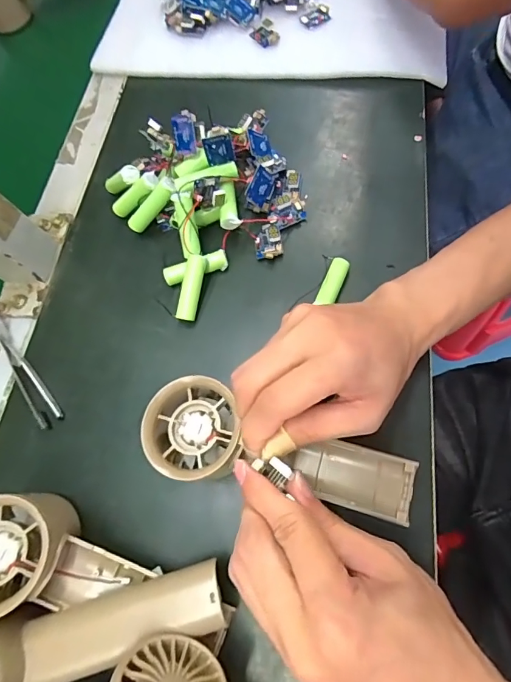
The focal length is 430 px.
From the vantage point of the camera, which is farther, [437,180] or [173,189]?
[437,180]

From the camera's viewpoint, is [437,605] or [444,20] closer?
[437,605]

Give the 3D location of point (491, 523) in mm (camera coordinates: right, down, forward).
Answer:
(225, 169, 404)

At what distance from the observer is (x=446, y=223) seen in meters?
0.525

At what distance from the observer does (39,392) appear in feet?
1.087

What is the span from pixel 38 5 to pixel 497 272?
0.606 meters

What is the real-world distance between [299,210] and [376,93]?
156mm

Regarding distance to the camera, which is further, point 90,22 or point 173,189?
point 90,22

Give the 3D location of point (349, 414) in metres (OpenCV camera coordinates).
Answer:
(0.051, 0.037, 0.226)

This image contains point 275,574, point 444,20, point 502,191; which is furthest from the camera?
point 502,191

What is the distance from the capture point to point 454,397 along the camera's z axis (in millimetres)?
469

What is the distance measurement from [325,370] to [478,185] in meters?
0.442

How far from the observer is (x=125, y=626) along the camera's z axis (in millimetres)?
254

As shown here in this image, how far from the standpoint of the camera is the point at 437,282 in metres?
0.274

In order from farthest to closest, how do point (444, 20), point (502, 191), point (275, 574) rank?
point (502, 191) > point (444, 20) > point (275, 574)

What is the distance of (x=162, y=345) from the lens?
1.078 ft

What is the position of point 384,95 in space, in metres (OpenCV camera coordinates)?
(0.124, -0.235, 0.375)

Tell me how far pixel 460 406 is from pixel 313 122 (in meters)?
0.337

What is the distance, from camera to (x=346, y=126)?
14.53 inches

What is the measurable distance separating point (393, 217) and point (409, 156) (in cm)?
6.1

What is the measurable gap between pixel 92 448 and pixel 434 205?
472 millimetres

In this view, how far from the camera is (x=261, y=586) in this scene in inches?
7.72

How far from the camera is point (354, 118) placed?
1.213 feet
